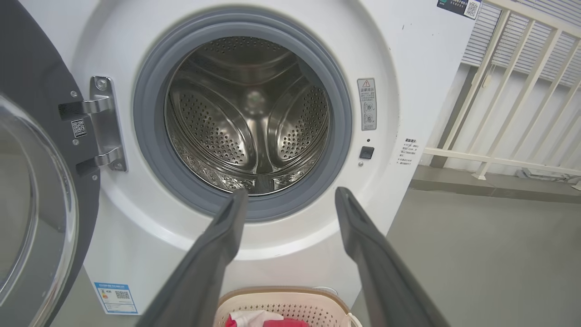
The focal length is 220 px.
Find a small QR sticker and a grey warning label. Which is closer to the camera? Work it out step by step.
Small QR sticker: at (78, 128), depth ≈ 26.0 cm
Grey warning label: at (366, 104), depth ≈ 34.5 cm
Comparison: 26.0 < 34.5
Closer: small QR sticker
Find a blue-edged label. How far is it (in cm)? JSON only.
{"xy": [115, 297], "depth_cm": 46.3}
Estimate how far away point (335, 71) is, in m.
0.32
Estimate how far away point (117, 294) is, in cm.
46.1
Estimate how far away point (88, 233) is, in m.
0.30
